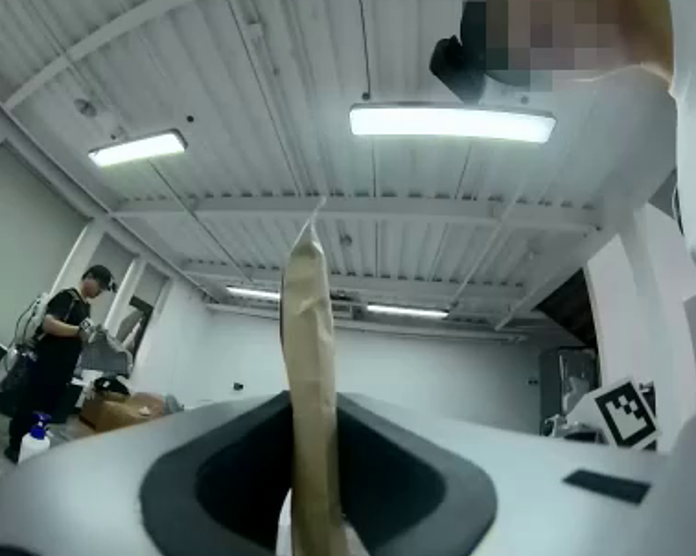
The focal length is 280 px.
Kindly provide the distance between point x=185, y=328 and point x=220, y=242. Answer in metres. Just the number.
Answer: 2.125
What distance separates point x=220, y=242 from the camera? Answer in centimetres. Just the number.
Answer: 359.4
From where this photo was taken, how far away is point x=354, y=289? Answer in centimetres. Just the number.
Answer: 402.9
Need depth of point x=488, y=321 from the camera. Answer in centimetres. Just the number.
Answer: 488.5
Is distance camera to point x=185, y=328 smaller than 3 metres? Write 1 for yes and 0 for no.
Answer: 0
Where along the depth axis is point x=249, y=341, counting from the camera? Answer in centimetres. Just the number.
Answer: 503.2
